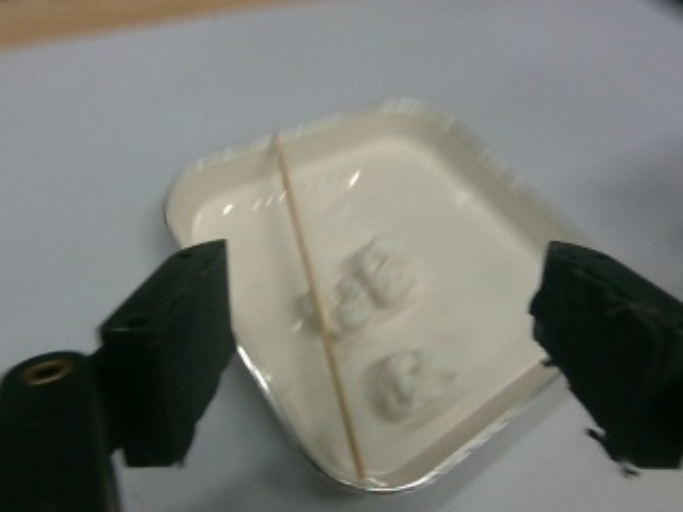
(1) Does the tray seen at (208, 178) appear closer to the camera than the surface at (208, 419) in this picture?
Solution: nope
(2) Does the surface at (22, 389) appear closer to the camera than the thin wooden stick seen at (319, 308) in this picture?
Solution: yep
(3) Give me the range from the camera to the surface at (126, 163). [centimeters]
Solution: 21.5 cm
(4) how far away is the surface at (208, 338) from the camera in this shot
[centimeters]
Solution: 8.3 cm
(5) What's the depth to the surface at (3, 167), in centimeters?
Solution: 20.2 cm
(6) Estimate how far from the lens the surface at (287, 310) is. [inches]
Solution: 7.1 in
